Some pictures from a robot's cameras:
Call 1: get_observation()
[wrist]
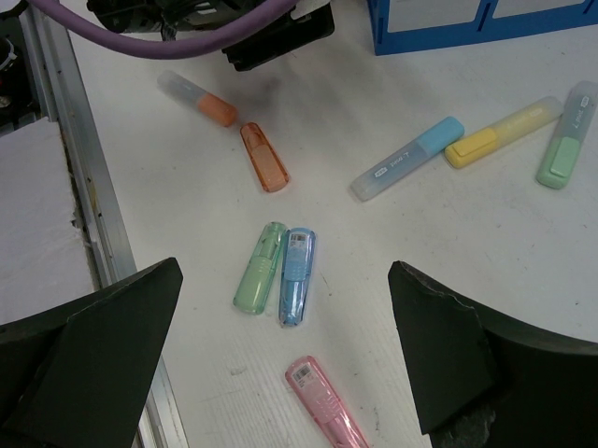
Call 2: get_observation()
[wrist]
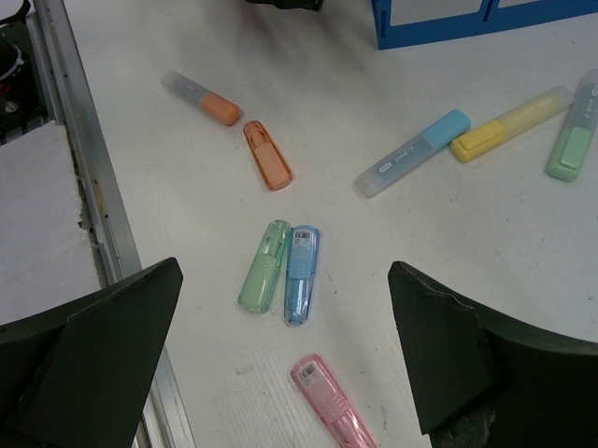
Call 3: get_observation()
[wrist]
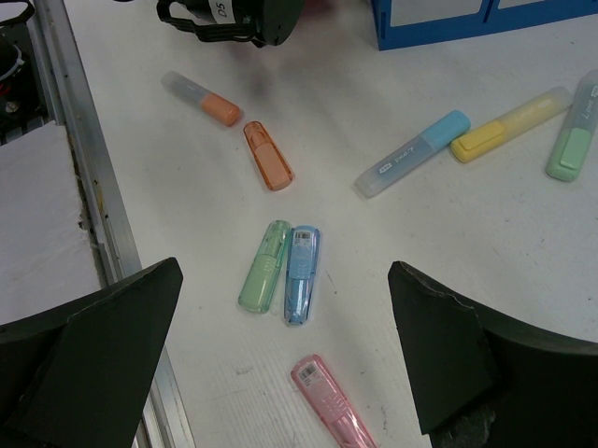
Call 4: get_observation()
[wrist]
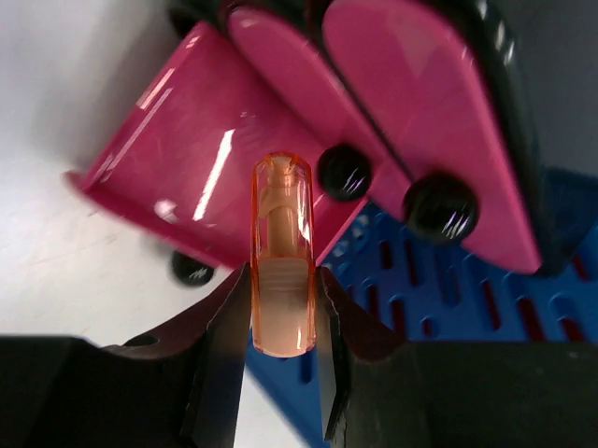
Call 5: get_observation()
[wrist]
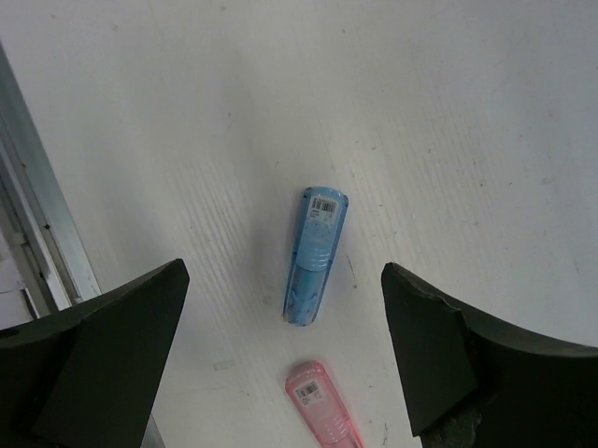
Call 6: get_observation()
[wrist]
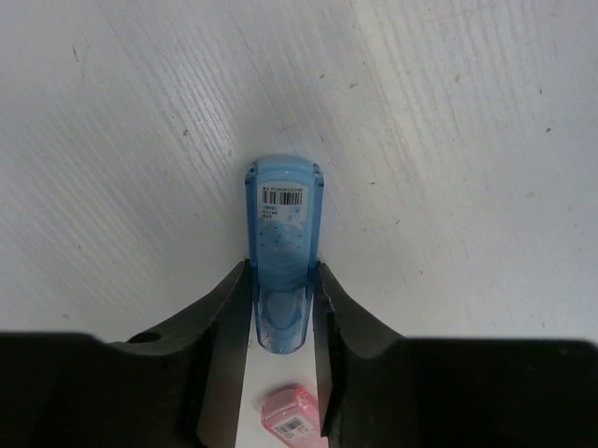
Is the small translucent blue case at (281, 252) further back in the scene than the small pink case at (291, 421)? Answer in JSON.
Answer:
{"value": false}
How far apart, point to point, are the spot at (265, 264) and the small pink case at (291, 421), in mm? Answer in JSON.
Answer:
{"value_mm": 86}
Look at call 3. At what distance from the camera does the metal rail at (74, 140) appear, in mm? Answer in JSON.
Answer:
{"value_mm": 436}
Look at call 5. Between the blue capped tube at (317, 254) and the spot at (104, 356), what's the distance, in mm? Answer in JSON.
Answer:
{"value_mm": 138}
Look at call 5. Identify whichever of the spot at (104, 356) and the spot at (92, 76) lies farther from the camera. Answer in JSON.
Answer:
{"value": "spot at (92, 76)"}
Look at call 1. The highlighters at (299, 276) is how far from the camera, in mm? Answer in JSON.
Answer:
{"value_mm": 311}
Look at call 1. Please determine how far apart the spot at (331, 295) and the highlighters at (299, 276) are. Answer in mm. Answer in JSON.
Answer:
{"value_mm": 32}
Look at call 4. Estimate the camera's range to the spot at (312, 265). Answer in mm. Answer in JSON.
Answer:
{"value_mm": 142}
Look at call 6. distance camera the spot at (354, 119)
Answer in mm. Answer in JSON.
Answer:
{"value_mm": 122}
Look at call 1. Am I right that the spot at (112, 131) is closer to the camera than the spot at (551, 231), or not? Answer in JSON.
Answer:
{"value": false}
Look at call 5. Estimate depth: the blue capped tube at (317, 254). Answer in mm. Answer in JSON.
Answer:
{"value_mm": 212}
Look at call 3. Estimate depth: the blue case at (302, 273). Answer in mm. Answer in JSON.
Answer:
{"value_mm": 308}
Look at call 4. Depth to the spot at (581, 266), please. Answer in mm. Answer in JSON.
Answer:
{"value_mm": 207}
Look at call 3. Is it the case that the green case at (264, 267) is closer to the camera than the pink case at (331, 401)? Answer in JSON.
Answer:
{"value": false}
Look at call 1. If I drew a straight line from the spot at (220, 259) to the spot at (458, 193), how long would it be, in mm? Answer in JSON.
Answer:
{"value_mm": 228}
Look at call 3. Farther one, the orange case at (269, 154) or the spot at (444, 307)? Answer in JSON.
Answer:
{"value": "orange case at (269, 154)"}
